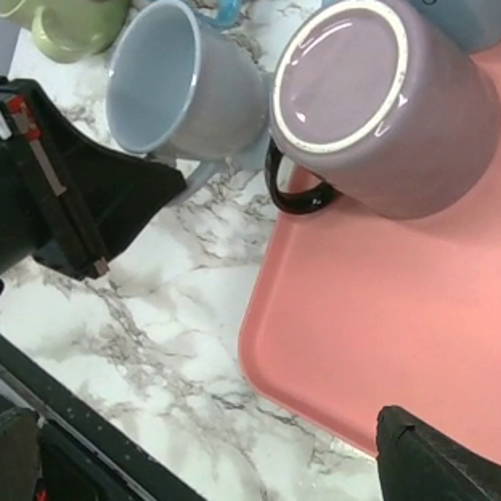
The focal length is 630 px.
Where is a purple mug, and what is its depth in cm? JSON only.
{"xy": [381, 109], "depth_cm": 26.6}
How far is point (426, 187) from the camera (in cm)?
30.8
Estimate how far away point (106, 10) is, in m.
0.518
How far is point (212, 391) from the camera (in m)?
0.436
